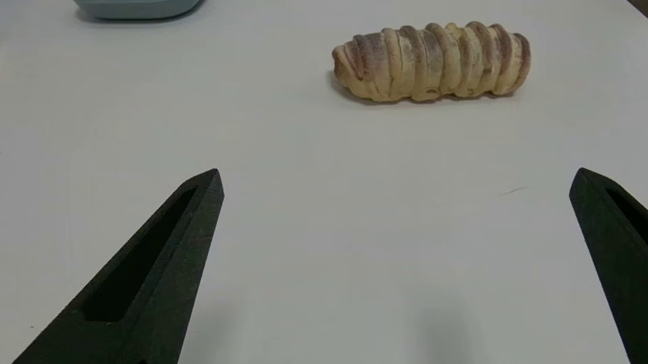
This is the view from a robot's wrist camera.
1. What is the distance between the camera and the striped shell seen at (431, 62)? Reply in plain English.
Relative to the camera, the striped shell seen at (431, 62) sits at a depth of 33cm.
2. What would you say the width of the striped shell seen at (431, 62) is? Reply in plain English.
The striped shell seen at (431, 62) is approximately 6cm in width.
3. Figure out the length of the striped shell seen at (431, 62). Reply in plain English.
The overall length of the striped shell seen at (431, 62) works out to 14cm.
